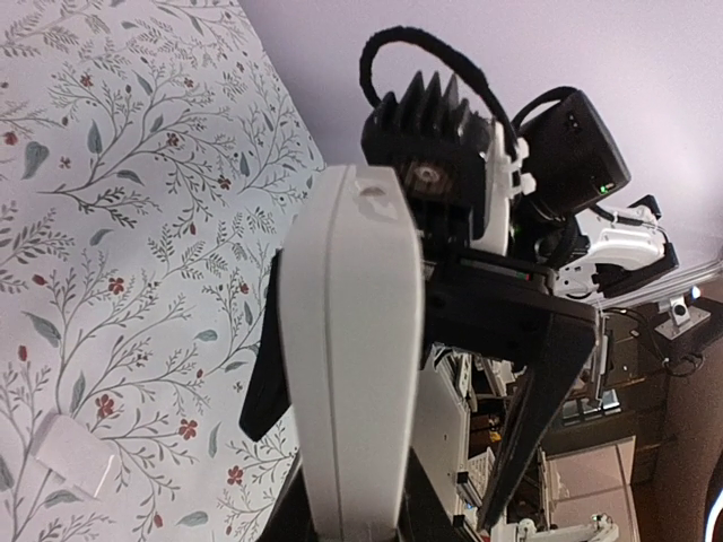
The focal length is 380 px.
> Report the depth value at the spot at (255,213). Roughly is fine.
About 17 in
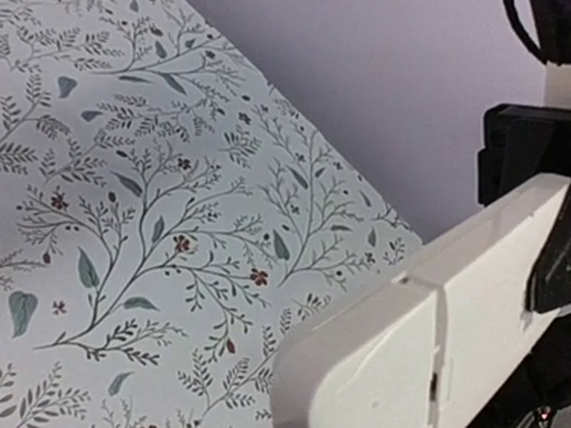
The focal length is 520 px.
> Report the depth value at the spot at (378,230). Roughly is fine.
About 24 in
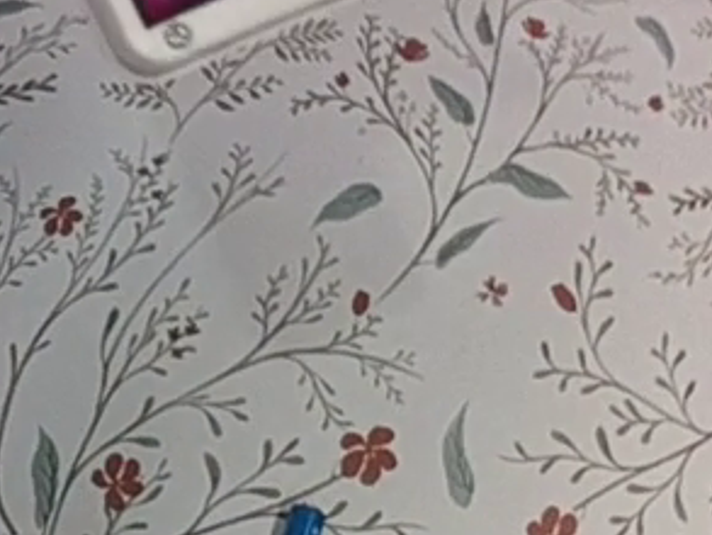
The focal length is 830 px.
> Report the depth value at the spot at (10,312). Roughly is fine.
About 9 in
